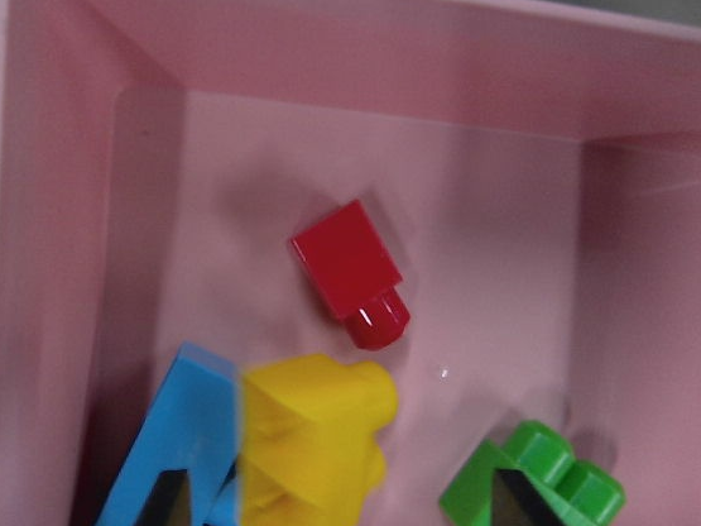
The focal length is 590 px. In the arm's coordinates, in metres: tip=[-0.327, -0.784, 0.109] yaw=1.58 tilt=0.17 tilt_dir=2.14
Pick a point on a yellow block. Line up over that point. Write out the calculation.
Yellow block: pixel (313, 411)
Where the gripper would land: (331, 457)
Error right in the picture ≈ -0.005 m
Error up in the picture ≈ 0.015 m
Picture right, in the arm's axes = (cos(yaw), sin(yaw)) = (cos(1.58), sin(1.58)) = (-0.009, 1.000)
Picture up, in the arm's axes = (-sin(yaw), cos(yaw)) = (-1.000, -0.009)
Move = error right × picture right + error up × picture up = -0.005 × (-0.009, 1.000) + 0.015 × (-1.000, -0.009) = (-0.015, -0.005) m
Target = tip + move = (-0.327, -0.784) + (-0.015, -0.005) = (-0.342, -0.789) m
Distance to move = √((-0.015)² + (-0.005)²) = 0.016 m
Lined up to begin with (within 0.02 m)? 0.016 < 0.02, so yes
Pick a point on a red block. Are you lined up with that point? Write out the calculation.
Red block: pixel (346, 261)
Where the gripper would land: (331, 457)
Error right in the picture ≈ 0.017 m
Error up in the picture ≈ 0.062 m
Picture right, in the arm's axes = (cos(yaw), sin(yaw)) = (cos(1.58), sin(1.58)) = (-0.009, 1.000)
Picture up, in the arm's axes = (-sin(yaw), cos(yaw)) = (-1.000, -0.009)
Move = error right × picture right + error up × picture up = 0.017 × (-0.009, 1.000) + 0.062 × (-1.000, -0.009) = (-0.062, 0.016) m
Target = tip + move = (-0.327, -0.784) + (-0.062, 0.016) = (-0.389, -0.768) m
Distance to move = √((-0.062)² + 0.016²) = 0.064 m
Lined up (within 0.02 m)? 0.064 ≥ 0.02, so no
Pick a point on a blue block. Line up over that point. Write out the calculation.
Blue block: pixel (190, 430)
Where the gripper would land: (331, 457)
Error right in the picture ≈ -0.046 m
Error up in the picture ≈ -0.004 m
Picture right, in the arm's axes = (cos(yaw), sin(yaw)) = (cos(1.58), sin(1.58)) = (-0.009, 1.000)
Picture up, in the arm's axes = (-sin(yaw), cos(yaw)) = (-1.000, -0.009)
Move = error right × picture right + error up × picture up = -0.046 × (-0.009, 1.000) + (-0.004) × (-1.000, -0.009) = (0.004, -0.046) m
Target = tip + move = (-0.327, -0.784) + (0.004, -0.046) = (-0.323, -0.830) m
Distance to move = √(0.004² + (-0.046)²) = 0.046 m
Lined up to begin with (within 0.02 m)? 0.046 ≥ 0.02, so no
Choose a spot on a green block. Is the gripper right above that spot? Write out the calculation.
Green block: pixel (580, 491)
Where the gripper would land: (331, 457)
Error right in the picture ≈ 0.121 m
Error up in the picture ≈ -0.041 m
Picture right, in the arm's axes = (cos(yaw), sin(yaw)) = (cos(1.58), sin(1.58)) = (-0.009, 1.000)
Picture up, in the arm's axes = (-sin(yaw), cos(yaw)) = (-1.000, -0.009)
Move = error right × picture right + error up × picture up = 0.121 × (-0.009, 1.000) + (-0.041) × (-1.000, -0.009) = (0.040, 0.121) m
Target = tip + move = (-0.327, -0.784) + (0.040, 0.121) = (-0.287, -0.663) m
Distance to move = √(0.040² + 0.121²) = 0.127 m
Lined up (within 0.02 m)? 0.127 ≥ 0.02, so no
